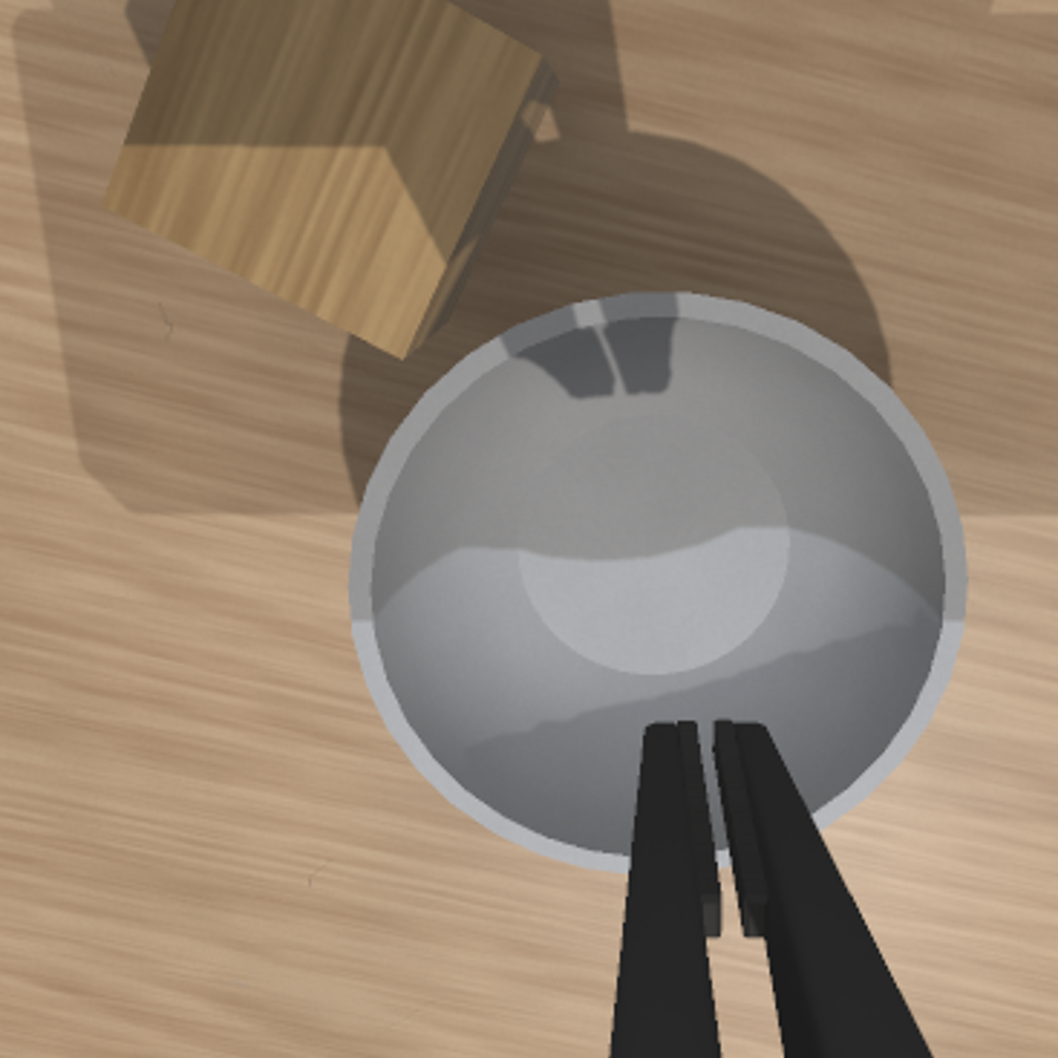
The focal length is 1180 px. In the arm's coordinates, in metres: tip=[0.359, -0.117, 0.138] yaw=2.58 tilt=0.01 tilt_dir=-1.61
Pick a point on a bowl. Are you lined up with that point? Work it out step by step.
Bowl: at (652, 566)
Spot straight below the gripper: (681, 580)
Error right in the image: about -0.005 m
Error up in the image: about 0.003 m
Image right, in the arm's axes = (cos(yaw), sin(yaw)) = (cos(2.58), sin(2.58)) = (-0.846, 0.533)
Image up, in the arm's axes = (-sin(yaw), cos(yaw)) = (-0.533, -0.846)
Move = error right * image right + error up * image up = -0.005 * (-0.846, 0.533) + 0.003 * (-0.533, -0.846) = (0.003, -0.005) m
New position = tip + move = (0.359, -0.117) + (0.003, -0.005) = (0.362, -0.122) m
Length of the move = sqrt(0.003^2 + (-0.005)^2) = 0.006 m
Lined up (within 0.02 m)? 0.006 < 0.02, so yes
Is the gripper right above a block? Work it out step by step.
Block: at (327, 125)
Spot straight below the gripper: (681, 580)
Error right in the image: about -0.042 m
Error up in the image: about 0.065 m
Image right, in the arm's axes = (cos(yaw), sin(yaw)) = (cos(2.58), sin(2.58)) = (-0.846, 0.533)
Image up, in the arm's axes = (-sin(yaw), cos(yaw)) = (-0.533, -0.846)
Move = error right * image right + error up * image up = -0.042 * (-0.846, 0.533) + 0.065 * (-0.533, -0.846) = (0.001, -0.077) m
New position = tip + move = (0.359, -0.117) + (0.001, -0.077) = (0.360, -0.194) m
Length of the move = sqrt(0.001^2 + (-0.077)^2) = 0.077 m
Lined up (within 0.02 m)? 0.077 >= 0.02, so no
